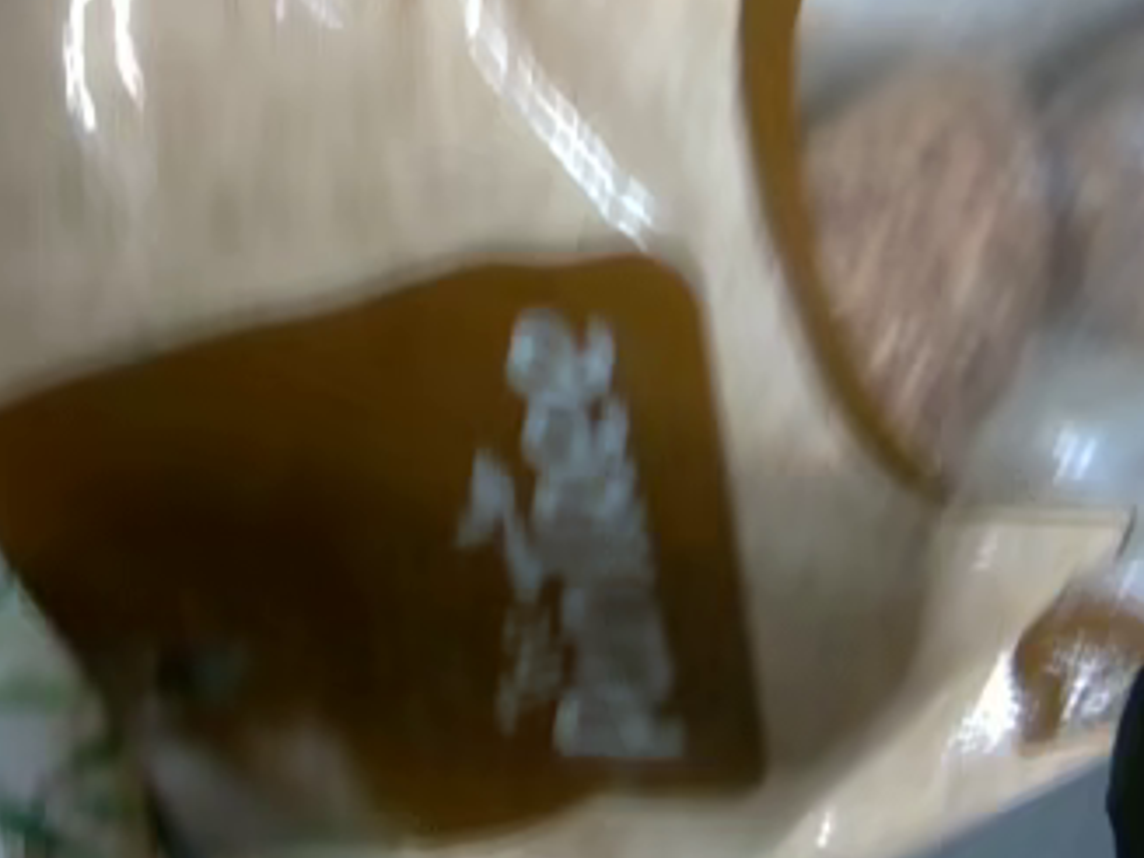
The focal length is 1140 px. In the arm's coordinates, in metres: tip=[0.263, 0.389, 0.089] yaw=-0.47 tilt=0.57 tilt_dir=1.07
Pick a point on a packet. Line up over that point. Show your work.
Packet: at (225, 5)
Spot straight below the gripper: (486, 676)
Gap right in the picture ≈ -0.021 m
Gap up in the picture ≈ 0.058 m
Picture right, in the arm's axes = (cos(yaw), sin(yaw)) = (cos(-0.47), sin(-0.47)) = (0.892, -0.453)
Picture up, in the arm's axes = (-sin(yaw), cos(yaw)) = (0.453, 0.892)
Move = gap right × picture right + gap up × picture up = -0.021 × (0.892, -0.453) + 0.058 × (0.453, 0.892) = (0.008, 0.061) m
New position = tip + move = (0.263, 0.389) + (0.008, 0.061) = (0.271, 0.450) m
Length of the move = √(0.008² + 0.061²) = 0.062 m
Lined up before moving (within 0.02 m)? 0.062 ≥ 0.02, so no
